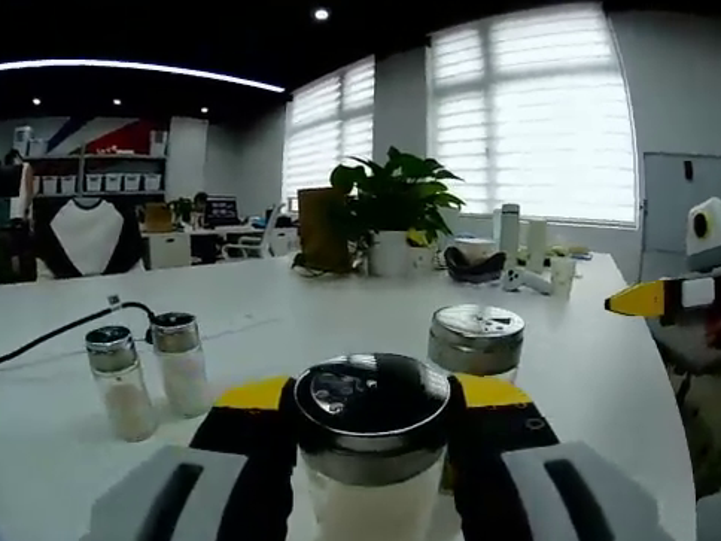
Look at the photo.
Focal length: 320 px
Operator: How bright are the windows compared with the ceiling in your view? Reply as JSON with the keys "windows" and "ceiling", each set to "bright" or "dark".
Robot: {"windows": "bright", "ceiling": "dark"}
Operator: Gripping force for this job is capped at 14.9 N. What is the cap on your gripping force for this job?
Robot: 14.9 N
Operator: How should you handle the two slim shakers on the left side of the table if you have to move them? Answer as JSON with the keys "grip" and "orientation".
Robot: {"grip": "gentle but firm around the clear body", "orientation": "keep upright so the contents do not spill"}
Operator: What's the range from the camera to the spot at pixel (x=464, y=371)? Round it. Spell it out.
Robot: Fifteen centimetres
Operator: What's the depth of the seasoning bottle at pixel (x=373, y=483) in this frame? Round it. Spell it out.
Robot: Nine centimetres
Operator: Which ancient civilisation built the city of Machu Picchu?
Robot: The Inca
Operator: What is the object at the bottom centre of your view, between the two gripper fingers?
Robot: It is a clear jar with a shiny, dark-looking metallic lid.
Operator: How far does the spot at pixel (x=444, y=315) lie from the point of view of this shot? Round it. Spell it out.
Robot: Seventeen centimetres
